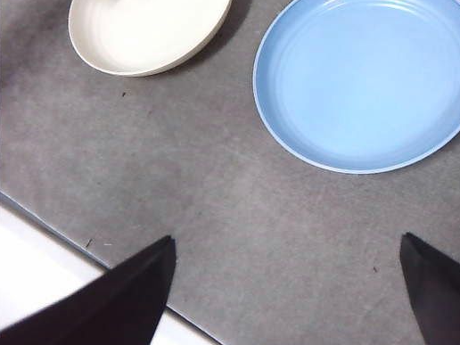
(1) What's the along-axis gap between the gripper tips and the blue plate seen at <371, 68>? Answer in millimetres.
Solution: ~270 millimetres
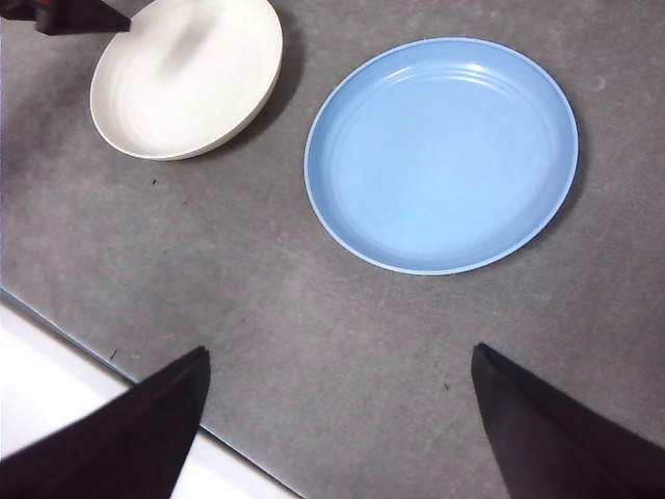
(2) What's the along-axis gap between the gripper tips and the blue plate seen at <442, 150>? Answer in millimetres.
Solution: ~270 millimetres
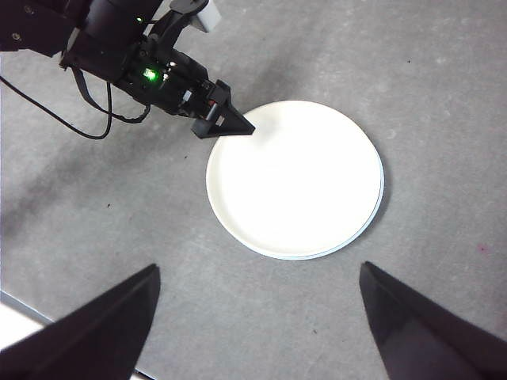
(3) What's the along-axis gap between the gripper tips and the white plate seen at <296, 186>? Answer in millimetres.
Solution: ~309 millimetres
